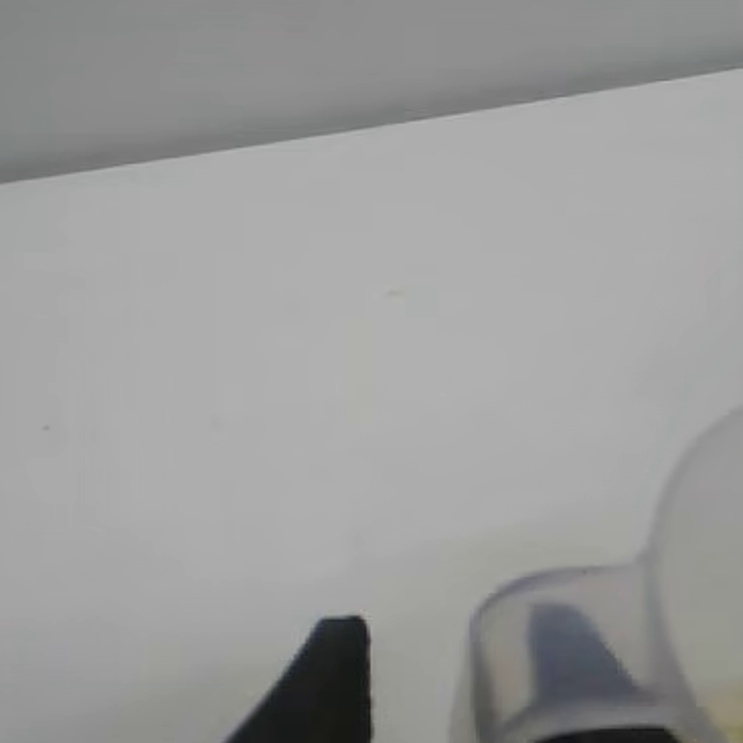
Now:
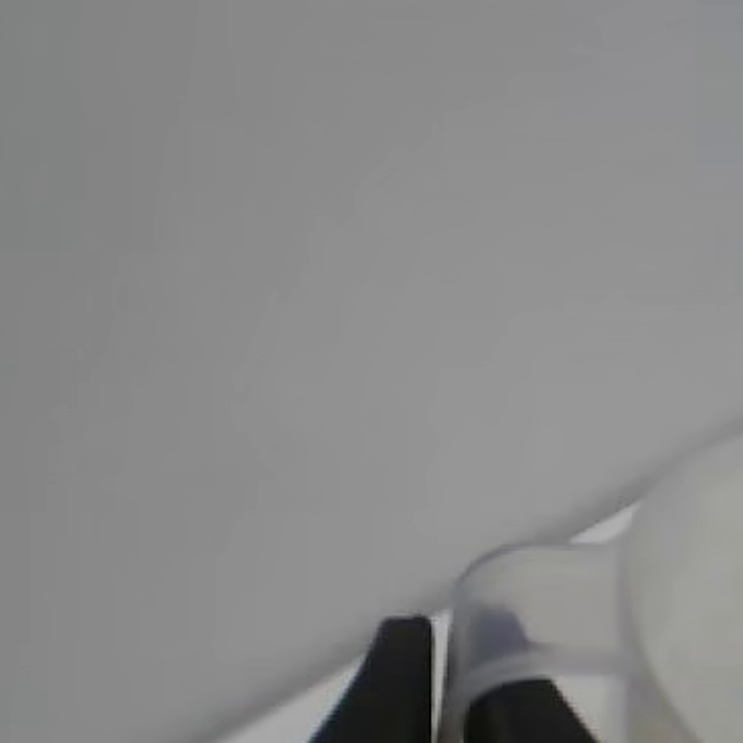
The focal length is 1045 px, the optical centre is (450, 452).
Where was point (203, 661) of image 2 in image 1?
[353, 59]
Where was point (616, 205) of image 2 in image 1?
out of view
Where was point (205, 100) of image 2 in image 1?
out of view
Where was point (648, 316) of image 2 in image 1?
out of view
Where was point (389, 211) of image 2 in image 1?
out of view
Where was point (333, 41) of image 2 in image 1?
out of view
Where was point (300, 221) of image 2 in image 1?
out of view
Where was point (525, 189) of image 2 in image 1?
out of view
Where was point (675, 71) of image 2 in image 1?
out of view
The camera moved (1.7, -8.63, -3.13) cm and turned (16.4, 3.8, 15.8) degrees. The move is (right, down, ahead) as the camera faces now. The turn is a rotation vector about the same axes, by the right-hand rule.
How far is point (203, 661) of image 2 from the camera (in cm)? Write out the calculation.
In image 1: (353, 59)
Lens distortion: small
With the camera's turn undone = (353, 59) rotated by (-16.4, -3.8, -15.8) degrees = (232, 417)
Parallax in y = 417 − 661 = -244 px
Pixels from centre = 417 − 452 = -35 px
Depth = (focal length × move down − pixels from centre × move ahead) ÷ parallax = (1045 × (-8.63) − (-35) × (-3.13)) ÷ (-244) = (-9018.35 − 109.55) ÷ (-244) = -9127.9 ÷ (-244) = 37.4 cm
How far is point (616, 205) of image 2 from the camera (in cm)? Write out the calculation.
In image 1: out of view, so can't triangulate
Depth ≈ 40.4 cm
